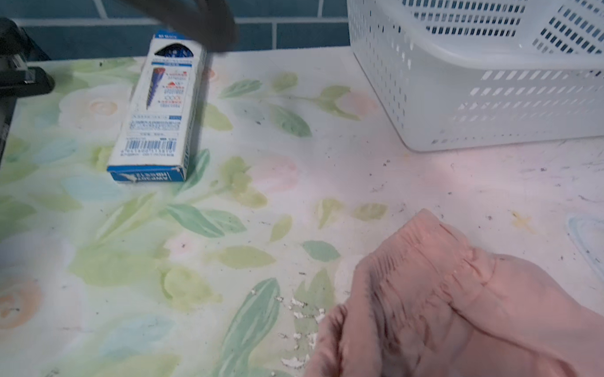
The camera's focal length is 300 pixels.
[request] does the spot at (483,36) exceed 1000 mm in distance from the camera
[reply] No
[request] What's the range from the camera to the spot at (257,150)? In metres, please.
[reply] 0.267
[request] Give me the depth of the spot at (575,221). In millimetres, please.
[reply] 240
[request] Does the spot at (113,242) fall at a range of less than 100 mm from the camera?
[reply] No
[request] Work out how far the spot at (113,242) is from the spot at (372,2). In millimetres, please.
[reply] 266
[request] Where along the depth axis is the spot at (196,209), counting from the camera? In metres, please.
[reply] 0.223
